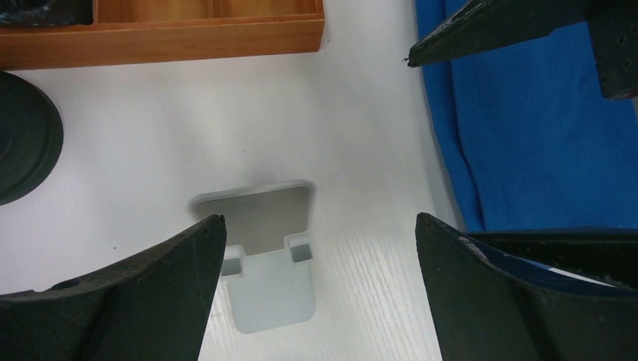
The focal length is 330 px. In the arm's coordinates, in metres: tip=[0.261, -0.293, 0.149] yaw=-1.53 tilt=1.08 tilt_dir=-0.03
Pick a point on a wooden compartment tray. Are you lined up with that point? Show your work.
Wooden compartment tray: at (142, 30)
Where the gripper would land if lowered straight down: (308, 229)
Error right in the picture ≈ -0.125 m
Error up in the picture ≈ 0.150 m
Picture right, in the arm's axes = (cos(yaw), sin(yaw)) = (cos(-1.53), sin(-1.53)) = (0.041, -0.999)
Picture up, in the arm's axes = (-sin(yaw), cos(yaw)) = (0.999, 0.041)
Move = error right * picture right + error up * picture up = -0.125 * (0.041, -0.999) + 0.150 * (0.999, 0.041) = (0.145, 0.131) m
Goal = tip + move = (0.261, -0.293) + (0.145, 0.131) = (0.406, -0.162) m
Distance to move = sqrt(0.145^2 + 0.131^2) = 0.195 m
Lined up (within 0.02 m)? 0.195 >= 0.02, so no
